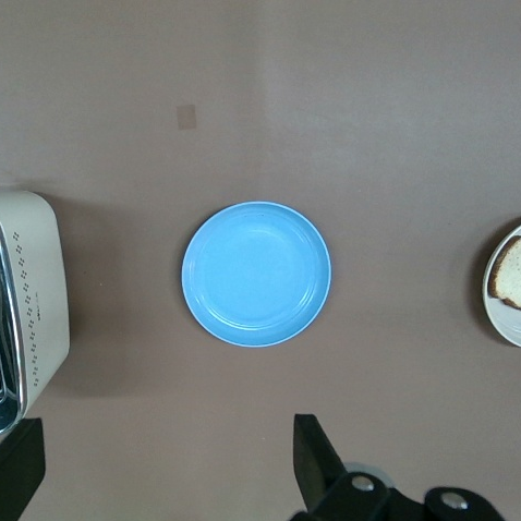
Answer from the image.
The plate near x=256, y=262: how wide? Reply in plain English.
It's about 199 mm across.
